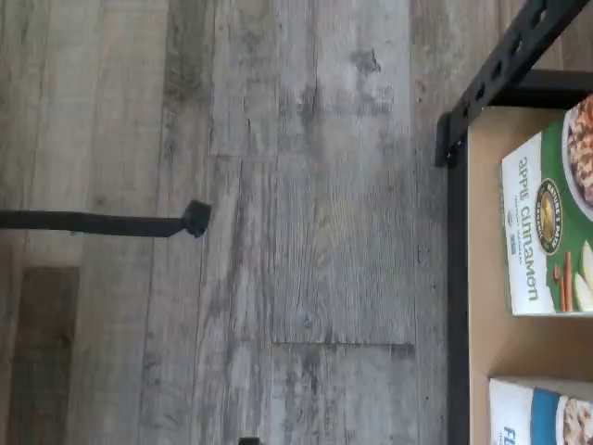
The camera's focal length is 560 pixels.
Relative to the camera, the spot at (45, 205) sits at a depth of 54.4 cm.
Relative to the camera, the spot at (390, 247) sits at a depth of 53.2 cm.
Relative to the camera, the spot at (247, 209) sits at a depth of 53.9 cm.
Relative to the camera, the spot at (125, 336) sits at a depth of 51.9 cm.
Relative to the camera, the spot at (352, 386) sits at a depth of 50.8 cm.
